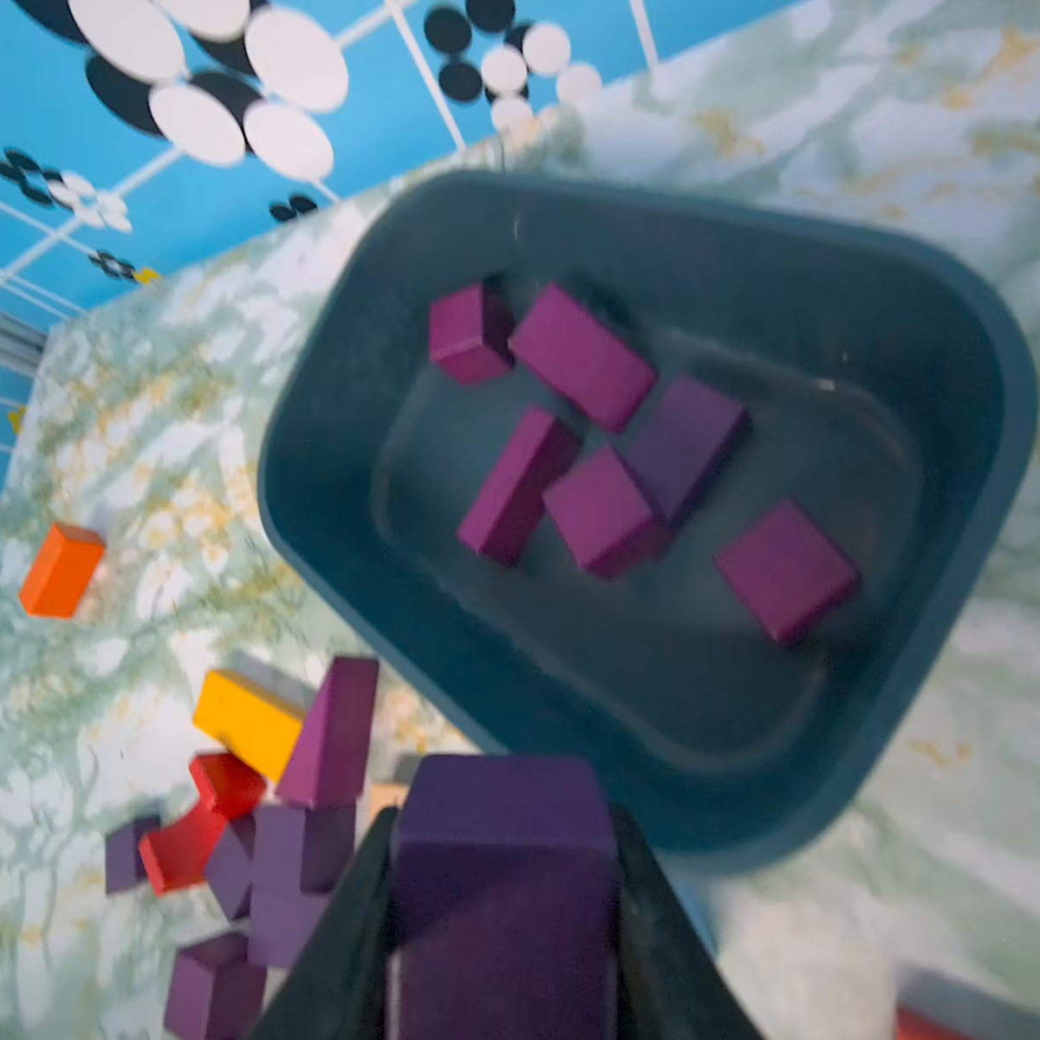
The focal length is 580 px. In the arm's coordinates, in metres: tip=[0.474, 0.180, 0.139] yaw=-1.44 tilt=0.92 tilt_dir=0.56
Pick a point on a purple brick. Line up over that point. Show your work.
Purple brick: pixel (505, 855)
Where the gripper would land: (486, 839)
Gap right in the image: about 0.013 m
Gap up in the image: about 0.001 m
Image right, in the arm's axes = (cos(yaw), sin(yaw)) = (cos(-1.44), sin(-1.44)) = (0.130, -0.991)
Image up, in the arm's axes = (-sin(yaw), cos(yaw)) = (0.991, 0.130)
Move = gap right * image right + gap up * image up = 0.013 * (0.130, -0.991) + 0.001 * (0.991, 0.130) = (0.003, -0.013) m
New position = tip + move = (0.474, 0.180) + (0.003, -0.013) = (0.477, 0.167) m
Length of the move = sqrt(0.003^2 + (-0.013)^2) = 0.013 m
Lined up already (within 0.02 m)? 0.013 < 0.02, so yes
